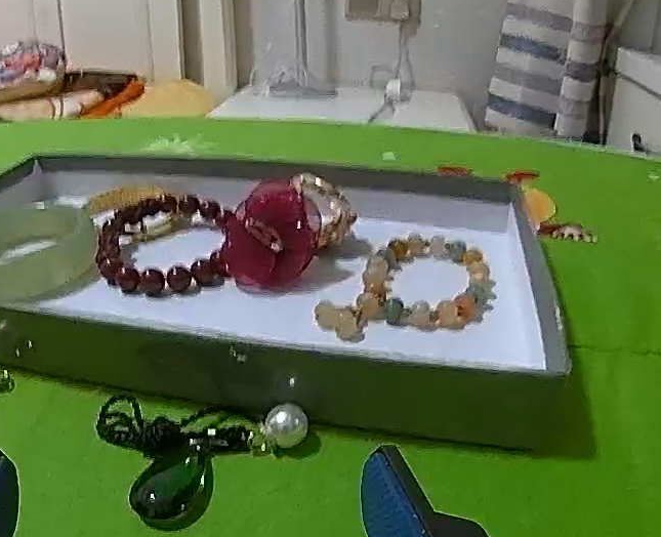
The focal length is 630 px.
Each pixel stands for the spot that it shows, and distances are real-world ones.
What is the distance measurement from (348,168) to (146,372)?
0.579 ft

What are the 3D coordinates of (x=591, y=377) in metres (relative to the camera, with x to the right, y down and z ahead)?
(0.105, 0.041, 0.234)

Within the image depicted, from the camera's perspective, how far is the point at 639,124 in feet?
2.589

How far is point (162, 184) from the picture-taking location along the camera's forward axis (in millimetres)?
359

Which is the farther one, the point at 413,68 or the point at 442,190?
the point at 413,68

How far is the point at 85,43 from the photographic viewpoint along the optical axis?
1439 mm

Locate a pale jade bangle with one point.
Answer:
(23, 245)

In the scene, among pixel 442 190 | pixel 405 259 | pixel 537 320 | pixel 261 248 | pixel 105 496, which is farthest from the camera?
pixel 442 190

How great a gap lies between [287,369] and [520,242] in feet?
0.505

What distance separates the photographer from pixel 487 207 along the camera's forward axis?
1.093 feet

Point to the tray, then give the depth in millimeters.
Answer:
(220, 365), 198 millimeters

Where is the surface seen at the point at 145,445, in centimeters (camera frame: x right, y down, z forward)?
(-5.7, 5.6, 18.8)

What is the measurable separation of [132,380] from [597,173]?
15.37 inches

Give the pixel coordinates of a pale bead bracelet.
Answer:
[413, 288]

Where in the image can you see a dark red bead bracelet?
[162, 245]

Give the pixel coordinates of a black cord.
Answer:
[161, 430]

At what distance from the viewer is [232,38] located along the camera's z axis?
1414 millimetres

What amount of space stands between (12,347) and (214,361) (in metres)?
0.083

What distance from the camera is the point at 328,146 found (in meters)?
0.481

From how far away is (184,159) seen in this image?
1.161 feet

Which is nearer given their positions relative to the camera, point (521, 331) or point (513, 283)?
point (521, 331)

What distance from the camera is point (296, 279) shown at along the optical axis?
28.6 centimetres
